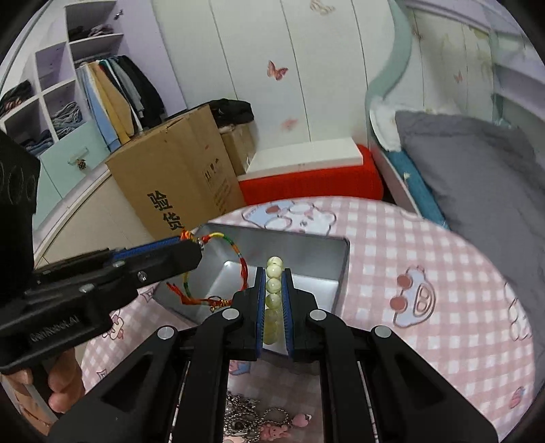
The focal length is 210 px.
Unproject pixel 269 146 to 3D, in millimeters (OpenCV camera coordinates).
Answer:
(-13, -495, 1318)

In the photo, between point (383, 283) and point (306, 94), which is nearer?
point (383, 283)

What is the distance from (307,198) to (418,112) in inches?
39.75

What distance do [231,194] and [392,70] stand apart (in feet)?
3.805

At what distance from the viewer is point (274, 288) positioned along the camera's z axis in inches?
4.52

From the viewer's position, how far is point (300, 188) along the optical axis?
3.572 ft

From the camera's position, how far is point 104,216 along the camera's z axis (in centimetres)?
71.7

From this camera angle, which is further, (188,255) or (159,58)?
(159,58)

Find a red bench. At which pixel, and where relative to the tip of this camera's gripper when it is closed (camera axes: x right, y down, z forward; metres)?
(307, 181), offset (0.180, -0.244, 0.924)

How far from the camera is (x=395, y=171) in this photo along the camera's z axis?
812mm

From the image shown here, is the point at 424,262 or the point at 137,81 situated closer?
the point at 424,262

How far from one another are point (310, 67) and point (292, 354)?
4.213 ft

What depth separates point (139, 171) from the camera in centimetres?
70.1

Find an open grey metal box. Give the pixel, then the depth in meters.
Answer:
[307, 245], 0.169 meters

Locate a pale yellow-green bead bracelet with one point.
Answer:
(274, 276)

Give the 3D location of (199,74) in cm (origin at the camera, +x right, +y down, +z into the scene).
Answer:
(-44.2, -90.4, 101.1)

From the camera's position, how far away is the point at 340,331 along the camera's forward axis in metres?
0.068

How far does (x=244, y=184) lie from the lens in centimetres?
112.2

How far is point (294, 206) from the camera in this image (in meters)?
0.290

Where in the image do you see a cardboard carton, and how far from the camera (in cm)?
(177, 170), 68.8 cm

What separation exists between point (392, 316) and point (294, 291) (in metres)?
0.120
